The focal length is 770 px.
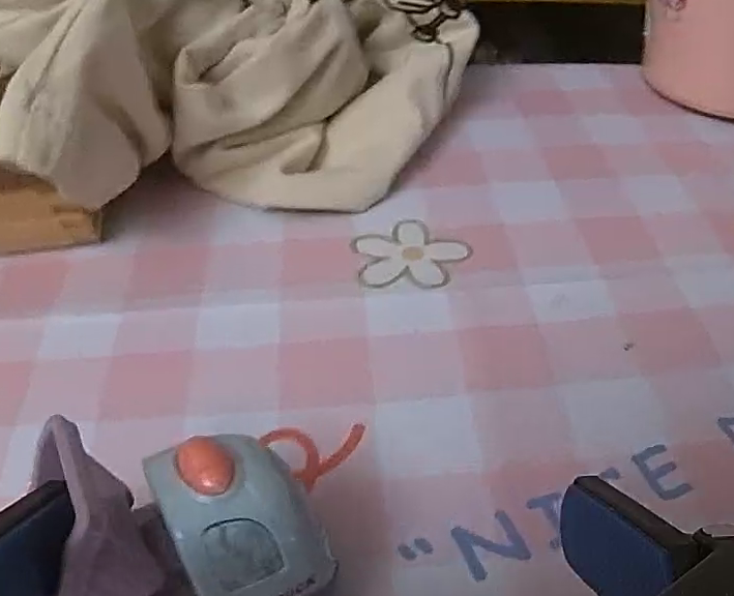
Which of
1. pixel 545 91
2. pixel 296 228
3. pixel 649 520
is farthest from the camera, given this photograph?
pixel 545 91

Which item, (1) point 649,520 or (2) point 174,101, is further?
(2) point 174,101

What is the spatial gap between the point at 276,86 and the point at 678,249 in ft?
0.516

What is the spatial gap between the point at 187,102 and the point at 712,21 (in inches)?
9.03

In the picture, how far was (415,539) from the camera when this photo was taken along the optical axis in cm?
18.1

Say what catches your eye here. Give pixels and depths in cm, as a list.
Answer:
- toy truck (211, 560): 13.0 cm
- cloth bag (180, 1): 25.7 cm

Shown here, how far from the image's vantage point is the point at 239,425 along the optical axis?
0.688 feet

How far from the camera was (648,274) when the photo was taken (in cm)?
25.2

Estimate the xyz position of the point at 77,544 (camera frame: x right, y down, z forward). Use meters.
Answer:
(-0.048, 0.041, 0.119)

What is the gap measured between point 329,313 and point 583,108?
0.582ft

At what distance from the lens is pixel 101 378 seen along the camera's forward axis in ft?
0.737

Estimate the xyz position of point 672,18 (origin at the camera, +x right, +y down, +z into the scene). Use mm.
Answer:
(143, -129, 324)

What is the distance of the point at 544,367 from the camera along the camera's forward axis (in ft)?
0.729

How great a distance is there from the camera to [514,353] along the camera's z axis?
22.7 cm

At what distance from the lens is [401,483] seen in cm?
19.4

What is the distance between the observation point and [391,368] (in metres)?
0.225

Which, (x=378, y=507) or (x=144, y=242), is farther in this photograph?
(x=144, y=242)

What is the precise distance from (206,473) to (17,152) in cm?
12.4
